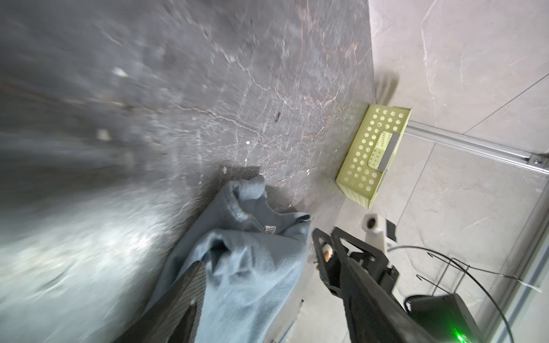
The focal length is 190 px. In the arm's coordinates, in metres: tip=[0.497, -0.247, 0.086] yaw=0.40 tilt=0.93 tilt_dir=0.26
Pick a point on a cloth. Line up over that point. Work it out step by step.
Cloth: at (254, 261)
Spot straight below the gripper: (188, 208)
Offset right in the picture ≈ 0.016 m
Offset up in the picture ≈ -0.037 m
Picture right, in the arm's axes = (cos(yaw), sin(yaw)) = (cos(0.40), sin(0.40)) = (0.921, 0.389)
Picture up, in the arm's axes = (-sin(yaw), cos(yaw)) = (-0.389, 0.921)
Move = offset right × picture right + offset up × picture up = 0.016 × (0.921, 0.389) + (-0.037) × (-0.389, 0.921) = (0.029, -0.028) m
New position = tip + move = (0.497, -0.247) + (0.029, -0.028) = (0.526, -0.275) m
Distance to move = √(0.029² + (-0.028)²) = 0.040 m
Lined up already (within 0.02 m)? 0.040 ≥ 0.02, so no
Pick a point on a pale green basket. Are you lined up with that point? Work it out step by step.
Pale green basket: at (370, 154)
Spot straight below the gripper: (188, 208)
Offset right in the picture ≈ 0.367 m
Offset up in the picture ≈ -0.112 m, ignoring height (the point only appears above the landing spot because of the viewpoint)
Picture right, in the arm's axes = (cos(yaw), sin(yaw)) = (cos(0.40), sin(0.40)) = (0.921, 0.389)
Picture up, in the arm's axes = (-sin(yaw), cos(yaw)) = (-0.389, 0.921)
Move = offset right × picture right + offset up × picture up = 0.367 × (0.921, 0.389) + (-0.112) × (-0.389, 0.921) = (0.382, 0.040) m
New position = tip + move = (0.497, -0.247) + (0.382, 0.040) = (0.879, -0.207) m
Distance to move = √(0.382² + 0.040²) = 0.384 m
Lined up (within 0.02 m)? 0.384 ≥ 0.02, so no
